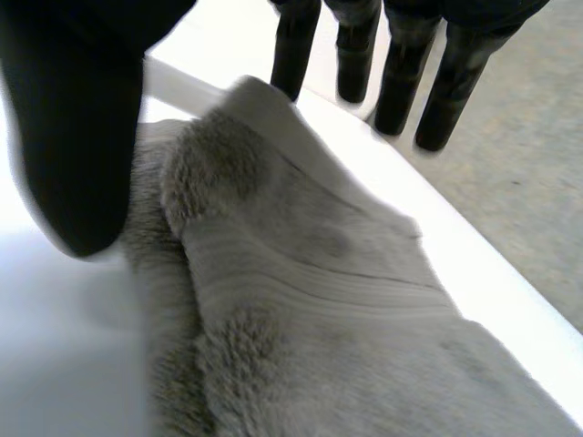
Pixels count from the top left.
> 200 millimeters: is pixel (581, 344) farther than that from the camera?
Yes.
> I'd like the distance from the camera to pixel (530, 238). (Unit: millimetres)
565 millimeters.
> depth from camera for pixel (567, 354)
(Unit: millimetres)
406 millimeters.
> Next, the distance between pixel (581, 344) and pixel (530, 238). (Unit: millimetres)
166 millimeters.
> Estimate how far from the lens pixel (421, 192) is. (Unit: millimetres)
609 millimeters.
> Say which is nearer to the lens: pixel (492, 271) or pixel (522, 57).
Pixel (492, 271).
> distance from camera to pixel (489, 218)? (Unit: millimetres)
617 millimeters.
